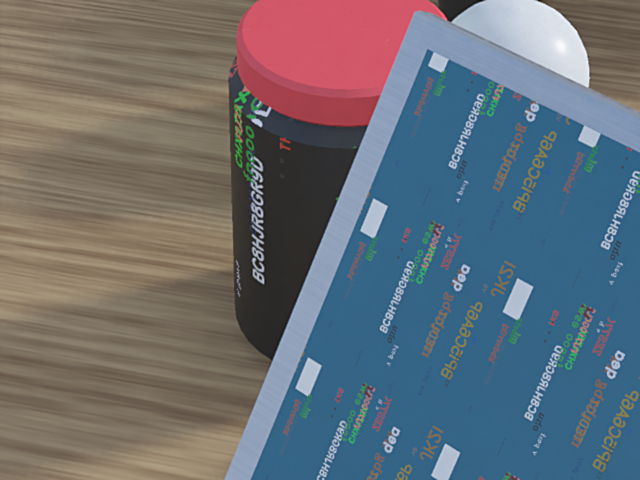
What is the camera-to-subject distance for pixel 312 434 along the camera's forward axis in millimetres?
535

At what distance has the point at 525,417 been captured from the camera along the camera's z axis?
0.496m

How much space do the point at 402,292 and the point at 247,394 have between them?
149 millimetres

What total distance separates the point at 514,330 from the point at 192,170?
284 mm

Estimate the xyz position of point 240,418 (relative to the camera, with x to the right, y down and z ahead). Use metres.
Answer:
(-0.029, 0.065, 0.643)

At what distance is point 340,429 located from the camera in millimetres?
530

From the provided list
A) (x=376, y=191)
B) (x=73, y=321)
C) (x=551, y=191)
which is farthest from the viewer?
(x=73, y=321)

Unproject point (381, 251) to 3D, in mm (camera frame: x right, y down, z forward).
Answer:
(18, 3, 522)

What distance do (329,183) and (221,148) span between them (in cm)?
18.0

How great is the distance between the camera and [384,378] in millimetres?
521

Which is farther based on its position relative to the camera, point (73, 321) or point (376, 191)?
point (73, 321)

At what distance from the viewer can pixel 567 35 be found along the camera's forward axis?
73.1 cm

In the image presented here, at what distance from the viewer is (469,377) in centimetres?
50.6

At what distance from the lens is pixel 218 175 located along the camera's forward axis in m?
0.752

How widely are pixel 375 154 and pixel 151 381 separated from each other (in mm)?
173

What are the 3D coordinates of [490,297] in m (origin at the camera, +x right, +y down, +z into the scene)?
(0.048, 0.016, 0.502)

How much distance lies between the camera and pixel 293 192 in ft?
1.970

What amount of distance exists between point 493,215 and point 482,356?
40 mm

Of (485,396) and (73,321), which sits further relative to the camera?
(73,321)

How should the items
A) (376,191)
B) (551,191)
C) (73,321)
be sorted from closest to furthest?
1. (551,191)
2. (376,191)
3. (73,321)

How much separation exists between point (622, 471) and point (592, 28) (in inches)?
15.72

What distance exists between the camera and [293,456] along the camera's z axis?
21.22 inches
